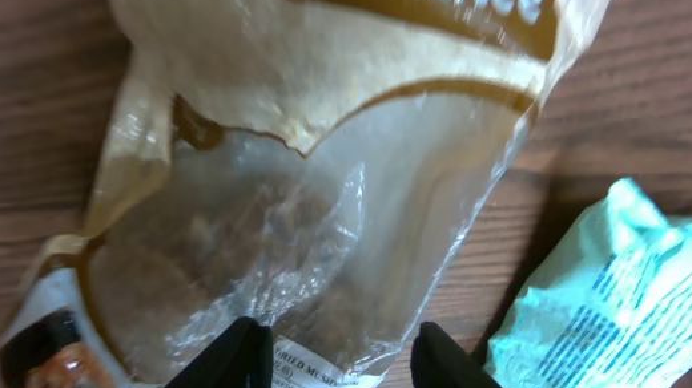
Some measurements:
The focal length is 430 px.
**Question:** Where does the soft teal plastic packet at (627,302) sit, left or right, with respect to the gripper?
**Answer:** Right.

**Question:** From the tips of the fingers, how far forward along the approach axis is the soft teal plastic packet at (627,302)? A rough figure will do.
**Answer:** 5 cm.

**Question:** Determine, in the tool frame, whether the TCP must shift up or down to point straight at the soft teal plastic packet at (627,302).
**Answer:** Down.

